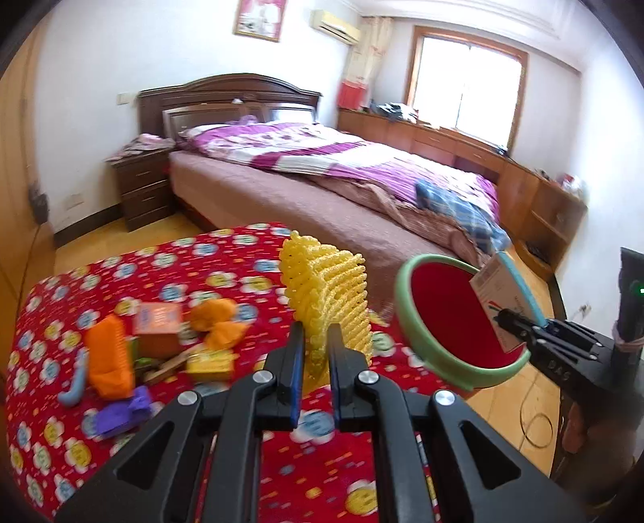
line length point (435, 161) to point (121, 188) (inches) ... 120.9
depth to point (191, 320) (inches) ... 9.6
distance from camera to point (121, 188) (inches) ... 46.6
